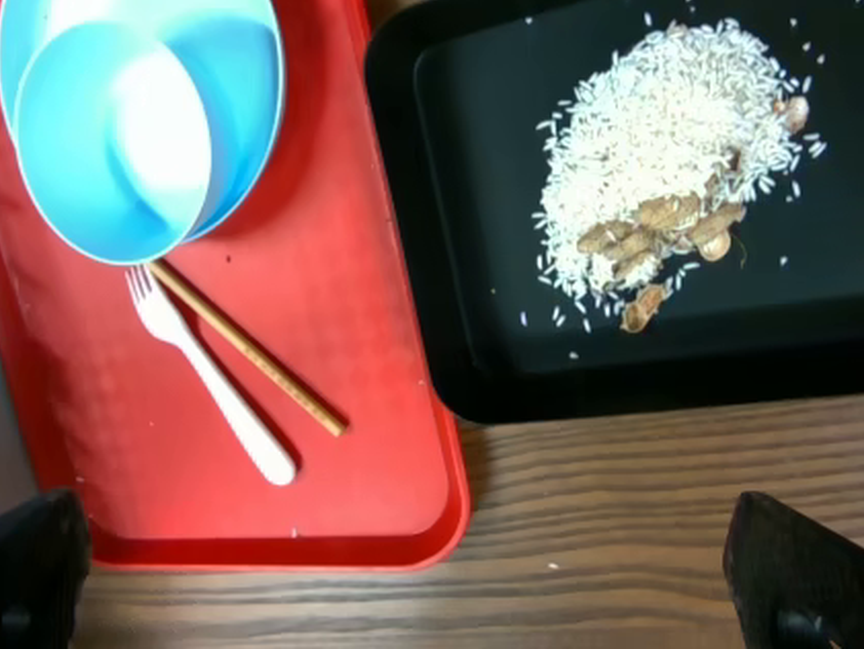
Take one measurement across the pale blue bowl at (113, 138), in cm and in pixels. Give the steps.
Physical span: about 12.2 cm
Opposite edges: (112, 23), (112, 261)
Apparent span = 261 - 23 = 238 px
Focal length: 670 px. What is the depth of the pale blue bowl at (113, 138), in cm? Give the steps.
Depth = focal length * physical span / apparent span = 670 * 12.2 / 238 = 34.3 cm
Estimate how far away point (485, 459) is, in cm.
35.0
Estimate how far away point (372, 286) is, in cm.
35.0
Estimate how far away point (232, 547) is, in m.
0.411
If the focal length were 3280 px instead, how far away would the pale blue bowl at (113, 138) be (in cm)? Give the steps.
Depth = focal length * physical span / apparent span = 3280 * 12.2 / 238 = 168.1 cm
